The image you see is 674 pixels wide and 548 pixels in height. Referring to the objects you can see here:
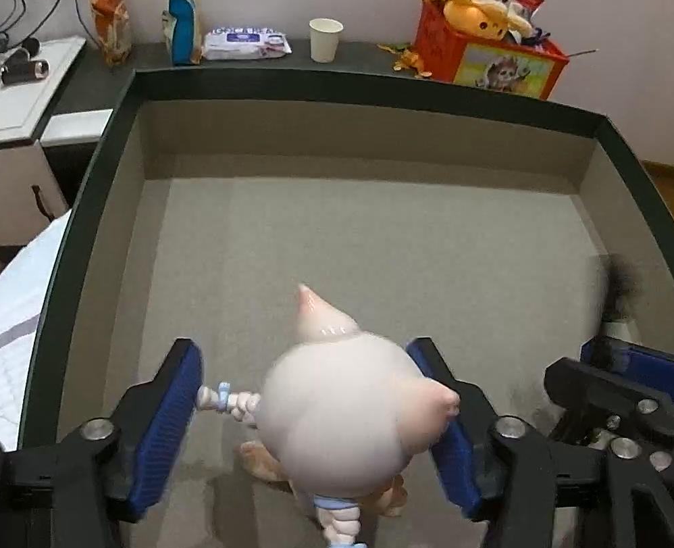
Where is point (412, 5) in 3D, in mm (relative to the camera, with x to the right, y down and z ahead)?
(209, -673, 886)

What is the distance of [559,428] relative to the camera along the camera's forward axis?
0.139 metres

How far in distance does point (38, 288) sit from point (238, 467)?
126 mm

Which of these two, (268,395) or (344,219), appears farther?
(344,219)

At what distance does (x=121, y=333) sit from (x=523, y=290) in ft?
0.633

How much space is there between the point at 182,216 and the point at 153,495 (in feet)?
0.495

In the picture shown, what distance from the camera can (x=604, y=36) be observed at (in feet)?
3.217

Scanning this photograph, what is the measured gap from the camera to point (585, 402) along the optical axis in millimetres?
120

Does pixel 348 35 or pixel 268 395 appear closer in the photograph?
pixel 268 395

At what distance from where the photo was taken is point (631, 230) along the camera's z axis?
202 millimetres

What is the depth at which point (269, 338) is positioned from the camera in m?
0.169

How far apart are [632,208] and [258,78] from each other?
223 mm

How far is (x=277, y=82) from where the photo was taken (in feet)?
0.603

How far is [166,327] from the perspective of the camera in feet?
0.535

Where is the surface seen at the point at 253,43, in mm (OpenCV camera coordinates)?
(-181, -516, 819)

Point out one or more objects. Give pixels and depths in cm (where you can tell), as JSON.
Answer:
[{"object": "dark shelf", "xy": [265, 66]}, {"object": "white paper cup", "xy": [325, 38], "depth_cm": 81.0}, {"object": "pale pink plastic pig figurine", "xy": [343, 430], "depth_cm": 8.0}]

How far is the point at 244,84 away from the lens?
18.1cm

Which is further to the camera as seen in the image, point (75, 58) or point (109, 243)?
point (75, 58)
